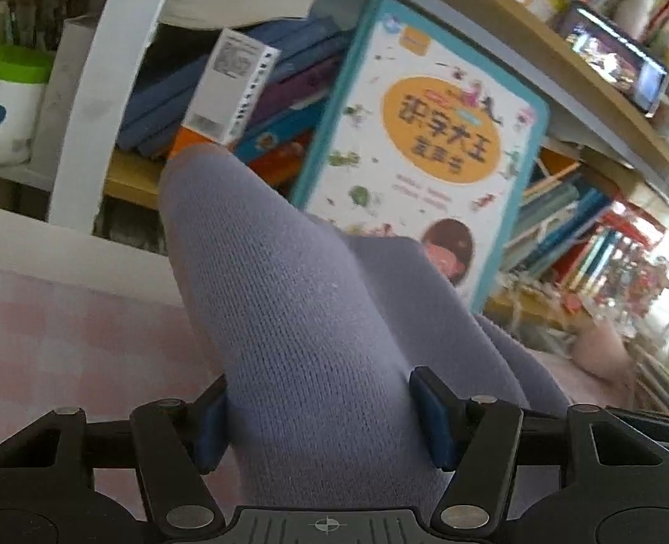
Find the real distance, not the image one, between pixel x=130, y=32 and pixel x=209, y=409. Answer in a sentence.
They're about 28.5cm apart.
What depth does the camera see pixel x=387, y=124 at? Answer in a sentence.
That's 40.0cm.
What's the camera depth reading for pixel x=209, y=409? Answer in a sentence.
I'd estimate 10.3cm.
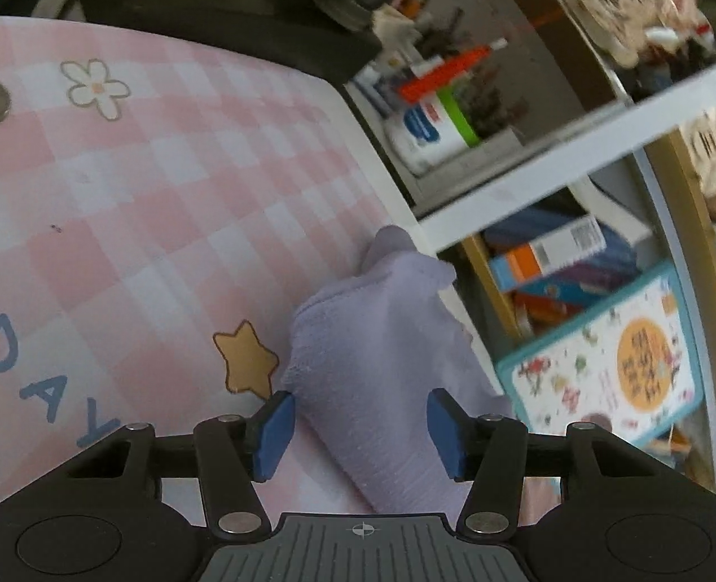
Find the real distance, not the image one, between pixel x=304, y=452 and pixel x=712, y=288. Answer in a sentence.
They're about 55.0cm apart.
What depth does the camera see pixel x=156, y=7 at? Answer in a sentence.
That's 18.4cm.
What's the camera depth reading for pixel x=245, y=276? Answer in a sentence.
I'd estimate 18.4cm.
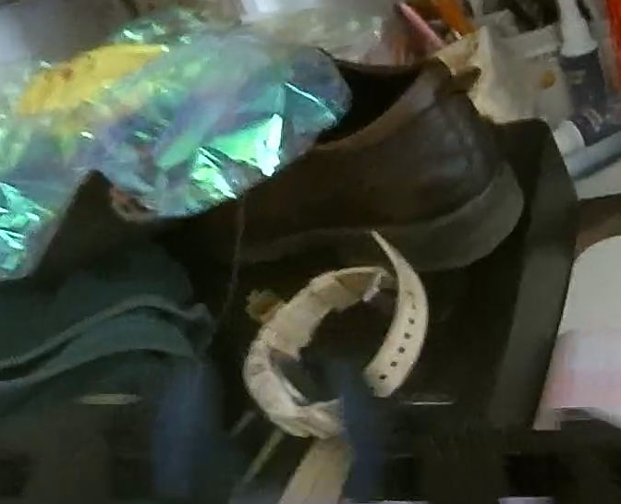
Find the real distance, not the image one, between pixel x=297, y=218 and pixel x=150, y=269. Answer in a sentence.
They're about 8.7cm apart.
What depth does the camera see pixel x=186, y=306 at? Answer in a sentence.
That's 35.7cm.
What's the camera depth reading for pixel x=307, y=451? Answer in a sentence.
I'd estimate 29.7cm.
